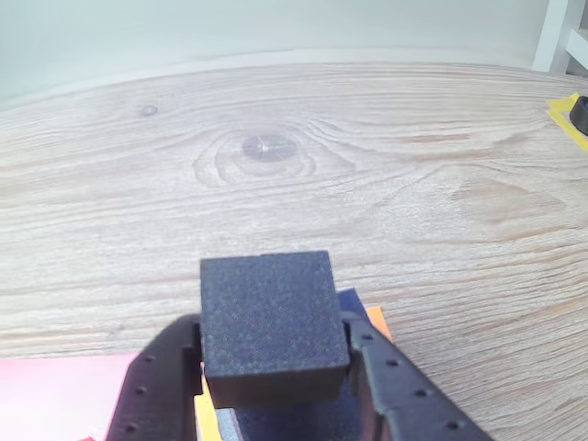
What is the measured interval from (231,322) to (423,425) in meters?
0.06

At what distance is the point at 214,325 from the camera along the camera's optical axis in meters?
0.11

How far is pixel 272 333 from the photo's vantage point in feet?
0.36

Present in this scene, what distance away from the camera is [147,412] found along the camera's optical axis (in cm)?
7.9

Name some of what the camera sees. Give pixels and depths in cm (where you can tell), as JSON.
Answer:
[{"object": "wider dark block", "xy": [286, 418]}, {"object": "small dark grey square block", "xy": [268, 323], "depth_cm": 11.1}]

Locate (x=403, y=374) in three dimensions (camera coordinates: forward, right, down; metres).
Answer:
(0.095, 0.033, 0.044)

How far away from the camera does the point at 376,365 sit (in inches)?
3.91

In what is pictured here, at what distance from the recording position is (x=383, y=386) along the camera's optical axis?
9.0 centimetres

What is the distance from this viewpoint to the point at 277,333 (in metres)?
0.11

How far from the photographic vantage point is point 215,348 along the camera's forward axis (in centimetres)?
10.5

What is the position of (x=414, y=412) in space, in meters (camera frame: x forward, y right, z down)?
(0.081, 0.031, 0.047)

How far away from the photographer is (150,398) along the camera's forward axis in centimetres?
8.4

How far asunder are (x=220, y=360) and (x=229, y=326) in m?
0.01
